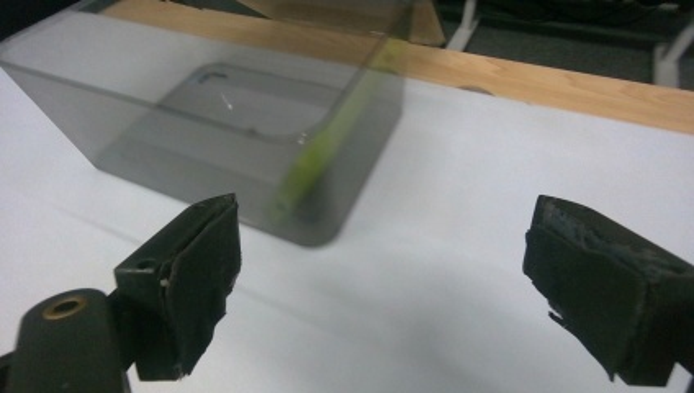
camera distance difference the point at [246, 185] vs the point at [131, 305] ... 138 millimetres.
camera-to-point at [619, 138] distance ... 281 millimetres.
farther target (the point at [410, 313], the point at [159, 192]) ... The point at [159, 192].
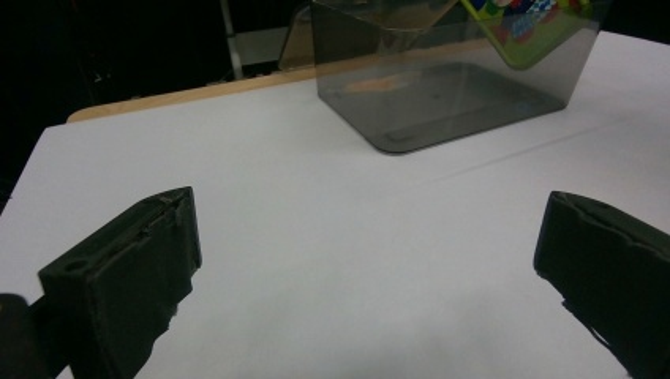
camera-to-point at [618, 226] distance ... 67 millimetres.
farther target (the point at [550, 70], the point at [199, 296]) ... The point at [550, 70].
